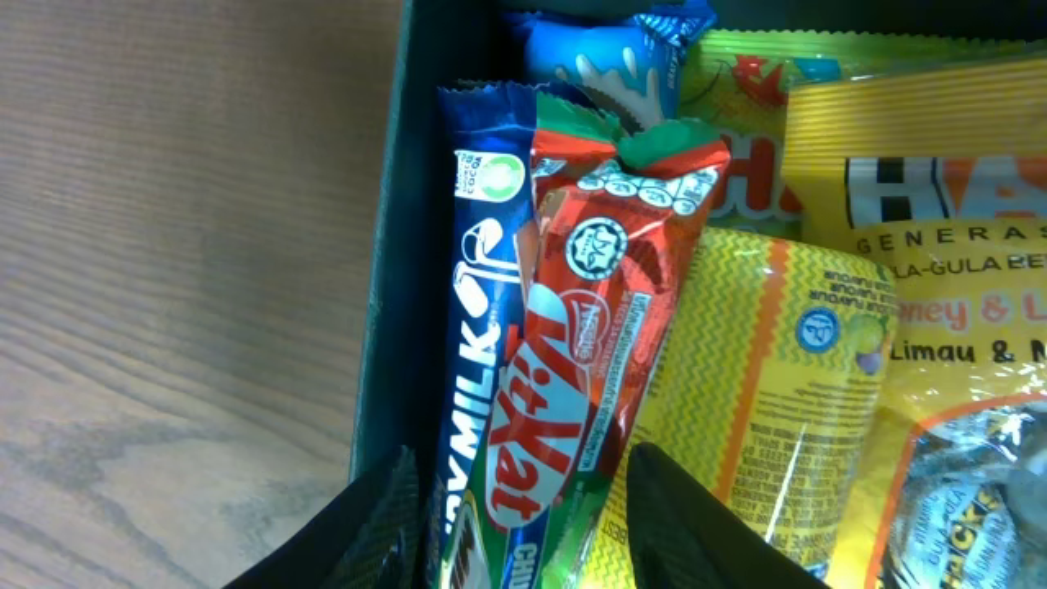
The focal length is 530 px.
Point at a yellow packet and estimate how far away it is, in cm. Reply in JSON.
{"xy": [764, 386], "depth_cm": 8.7}
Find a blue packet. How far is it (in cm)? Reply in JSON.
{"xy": [619, 58], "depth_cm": 12.3}
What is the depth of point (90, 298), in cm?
22.4
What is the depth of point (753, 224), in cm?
13.7
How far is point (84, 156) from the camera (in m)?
0.22
